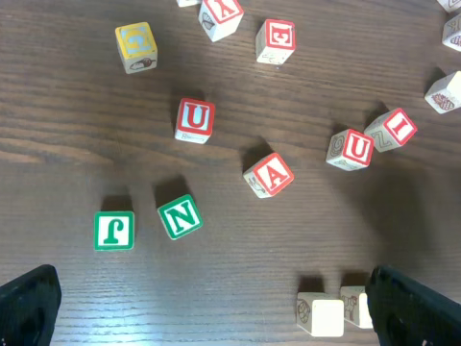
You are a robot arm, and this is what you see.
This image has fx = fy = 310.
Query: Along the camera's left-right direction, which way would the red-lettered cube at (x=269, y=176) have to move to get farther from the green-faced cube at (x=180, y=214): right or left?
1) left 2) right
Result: 2) right
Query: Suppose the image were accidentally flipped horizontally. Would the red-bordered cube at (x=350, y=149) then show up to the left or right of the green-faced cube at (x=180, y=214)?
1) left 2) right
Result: 1) left
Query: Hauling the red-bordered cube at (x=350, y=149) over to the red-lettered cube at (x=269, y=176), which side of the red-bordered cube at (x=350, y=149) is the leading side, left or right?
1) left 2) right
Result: 1) left
